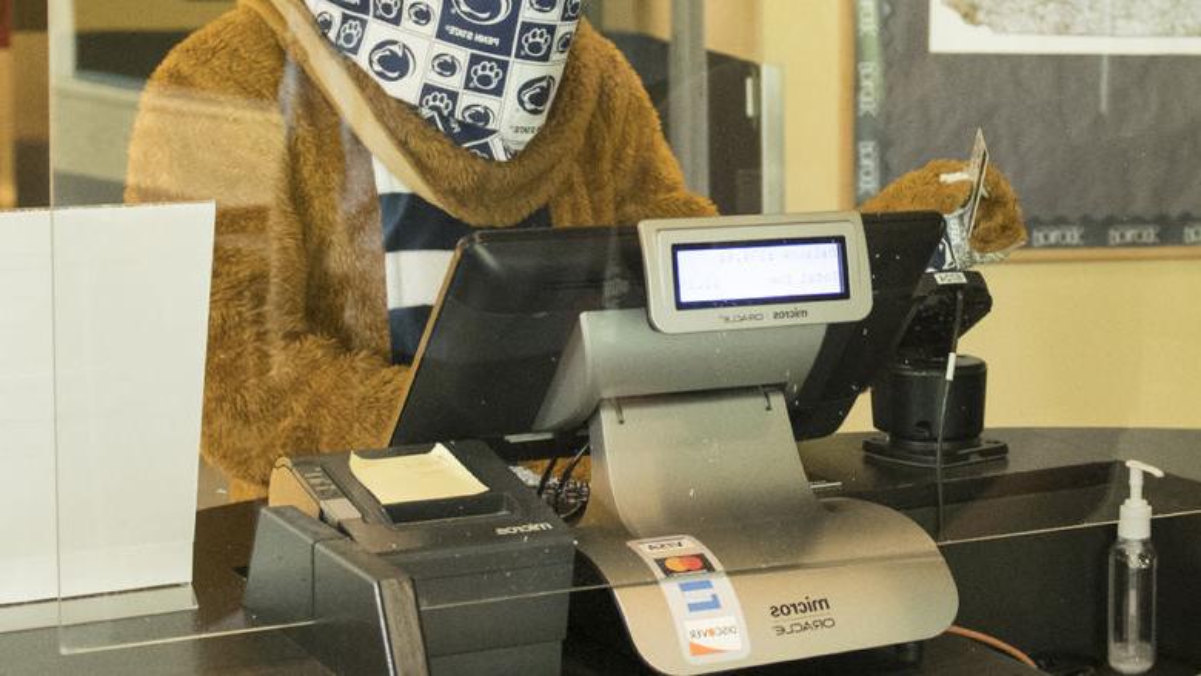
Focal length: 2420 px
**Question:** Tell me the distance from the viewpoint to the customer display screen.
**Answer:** 163 centimetres

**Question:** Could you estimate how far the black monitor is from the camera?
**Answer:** 161 centimetres

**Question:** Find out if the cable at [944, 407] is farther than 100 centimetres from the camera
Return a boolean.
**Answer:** True

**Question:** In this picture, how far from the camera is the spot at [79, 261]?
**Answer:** 161 centimetres

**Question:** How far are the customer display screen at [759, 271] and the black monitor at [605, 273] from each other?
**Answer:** 11 centimetres

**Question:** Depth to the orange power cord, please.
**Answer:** 172 centimetres

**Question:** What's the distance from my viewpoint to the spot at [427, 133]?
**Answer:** 173 centimetres

